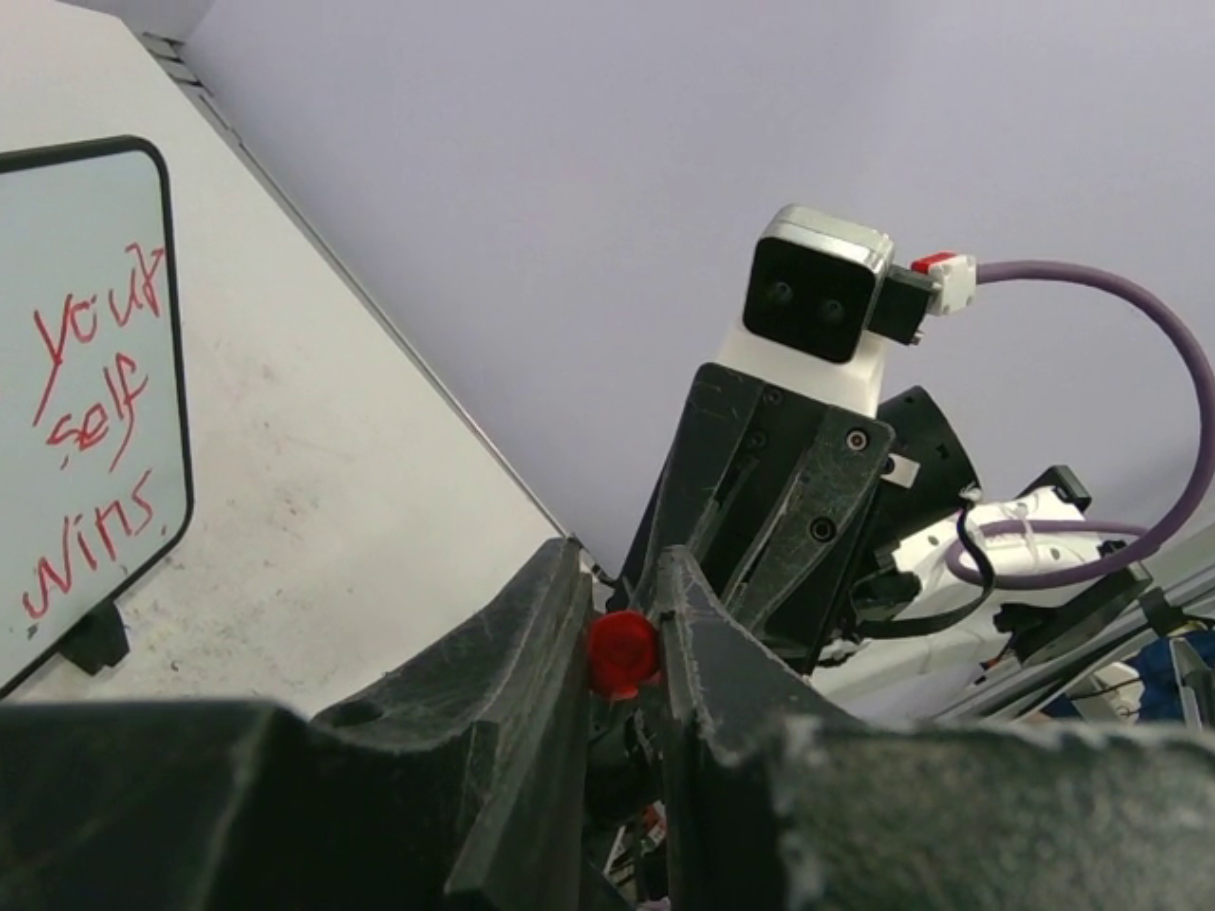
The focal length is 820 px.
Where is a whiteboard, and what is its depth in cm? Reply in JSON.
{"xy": [18, 437], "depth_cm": 31.7}
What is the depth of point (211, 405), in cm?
55.7
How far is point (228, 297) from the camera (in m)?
0.640
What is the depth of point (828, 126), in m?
0.733
